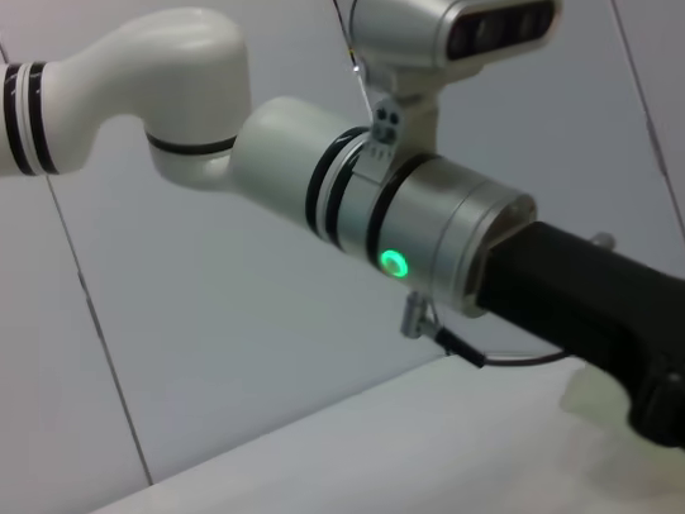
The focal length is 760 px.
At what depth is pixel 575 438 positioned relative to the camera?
0.575m

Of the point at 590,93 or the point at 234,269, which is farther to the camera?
the point at 234,269

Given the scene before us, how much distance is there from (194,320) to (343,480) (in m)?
0.308

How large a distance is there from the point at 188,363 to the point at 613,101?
1.697ft

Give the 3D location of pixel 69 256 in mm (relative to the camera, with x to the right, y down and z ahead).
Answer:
(-294, -1, 824)

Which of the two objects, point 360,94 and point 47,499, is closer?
point 47,499

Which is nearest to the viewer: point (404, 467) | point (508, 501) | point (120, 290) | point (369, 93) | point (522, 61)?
point (508, 501)

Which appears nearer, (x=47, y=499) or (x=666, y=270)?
(x=666, y=270)

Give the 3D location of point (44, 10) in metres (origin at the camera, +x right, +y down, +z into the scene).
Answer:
(-0.324, -0.268, 0.836)

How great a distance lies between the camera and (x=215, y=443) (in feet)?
2.843

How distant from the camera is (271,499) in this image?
0.644 metres

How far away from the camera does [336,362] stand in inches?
36.70

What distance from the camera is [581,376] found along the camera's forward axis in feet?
1.756

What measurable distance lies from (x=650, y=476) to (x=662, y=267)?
0.249m

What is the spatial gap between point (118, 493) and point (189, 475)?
0.290 ft

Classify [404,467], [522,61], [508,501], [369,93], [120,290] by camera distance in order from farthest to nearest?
1. [369,93]
2. [120,290]
3. [522,61]
4. [404,467]
5. [508,501]

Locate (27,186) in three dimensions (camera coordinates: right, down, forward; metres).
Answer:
(-0.334, -0.075, 0.813)

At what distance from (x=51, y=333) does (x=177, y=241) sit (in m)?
0.166

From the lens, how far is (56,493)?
79.9 centimetres

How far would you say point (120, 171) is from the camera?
0.851m

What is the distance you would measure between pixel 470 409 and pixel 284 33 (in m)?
0.512

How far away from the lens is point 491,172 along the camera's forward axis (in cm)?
81.8

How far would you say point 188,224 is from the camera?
0.875 m
